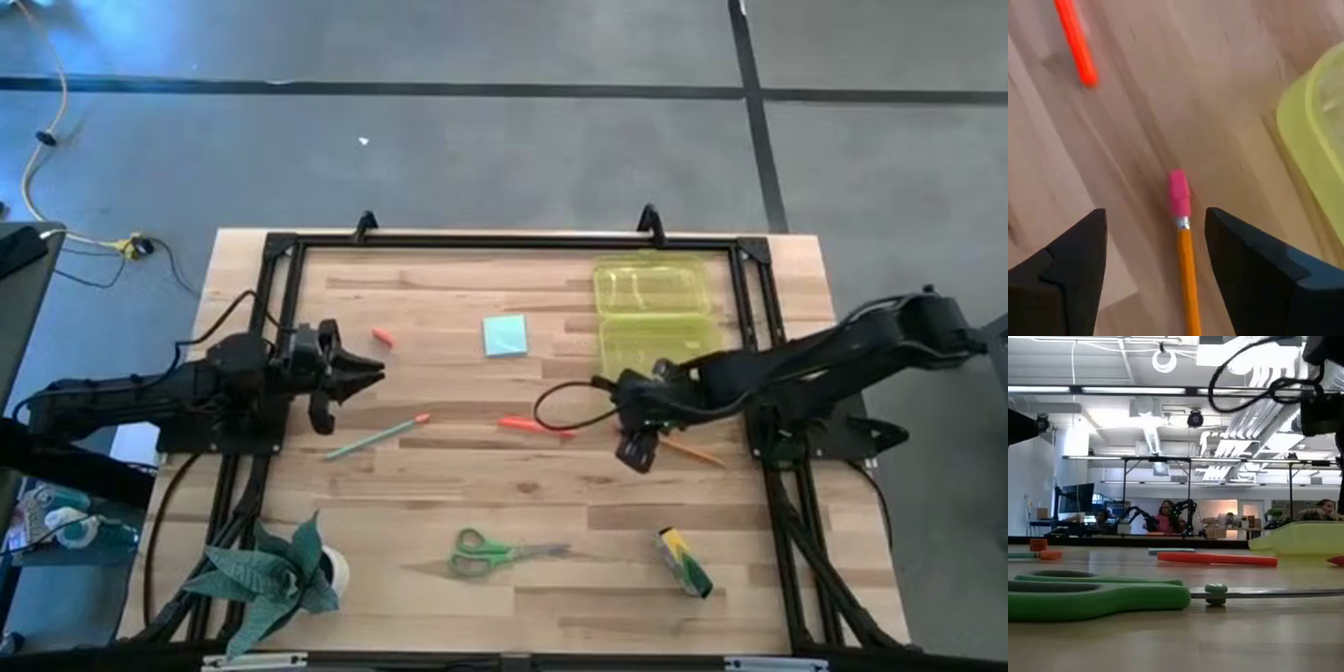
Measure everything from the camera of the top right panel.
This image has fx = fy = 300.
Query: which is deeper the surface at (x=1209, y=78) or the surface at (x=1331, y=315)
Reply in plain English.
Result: Depth comparison of the surface at (x=1209, y=78) and the surface at (x=1331, y=315): the farther is the surface at (x=1209, y=78).
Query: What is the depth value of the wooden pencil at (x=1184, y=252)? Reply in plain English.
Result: The depth of the wooden pencil at (x=1184, y=252) is 6.6 inches.
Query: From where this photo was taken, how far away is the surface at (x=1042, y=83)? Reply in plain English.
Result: The picture puts the surface at (x=1042, y=83) at a depth of 6.5 inches.
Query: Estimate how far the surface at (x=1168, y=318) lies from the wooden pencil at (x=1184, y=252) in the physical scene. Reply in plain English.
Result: The surface at (x=1168, y=318) lies at a distance from the wooden pencil at (x=1184, y=252) of about 1.5 inches.
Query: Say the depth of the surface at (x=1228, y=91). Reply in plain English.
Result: In camera coordinates, the surface at (x=1228, y=91) has a depth of 6.8 inches.
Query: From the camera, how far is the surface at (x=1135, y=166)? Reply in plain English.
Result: Measured from the camera, the surface at (x=1135, y=166) is 6.6 inches away.
